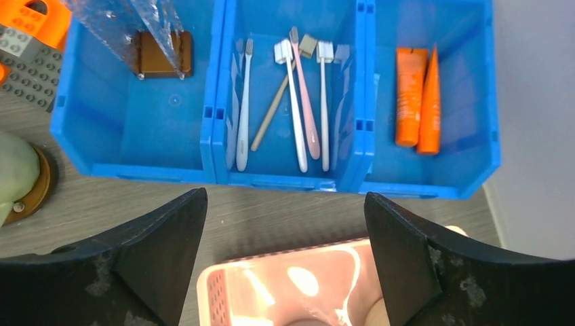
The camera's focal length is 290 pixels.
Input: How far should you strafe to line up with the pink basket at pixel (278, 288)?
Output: Left 1.1 centimetres
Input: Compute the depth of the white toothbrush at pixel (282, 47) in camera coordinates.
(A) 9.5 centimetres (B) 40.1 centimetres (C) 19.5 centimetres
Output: (B) 40.1 centimetres
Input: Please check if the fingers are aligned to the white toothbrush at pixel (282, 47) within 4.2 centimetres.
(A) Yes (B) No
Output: (B) No
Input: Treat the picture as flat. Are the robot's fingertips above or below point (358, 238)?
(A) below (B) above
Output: (B) above
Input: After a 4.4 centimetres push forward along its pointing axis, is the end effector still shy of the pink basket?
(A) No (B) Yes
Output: (A) No
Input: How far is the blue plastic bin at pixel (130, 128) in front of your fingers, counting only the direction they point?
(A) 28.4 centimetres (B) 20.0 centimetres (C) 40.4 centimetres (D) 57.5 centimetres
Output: (B) 20.0 centimetres
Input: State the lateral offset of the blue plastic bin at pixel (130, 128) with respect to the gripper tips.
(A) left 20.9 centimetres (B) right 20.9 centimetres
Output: (A) left 20.9 centimetres
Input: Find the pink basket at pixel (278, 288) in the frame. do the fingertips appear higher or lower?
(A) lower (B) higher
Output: (B) higher
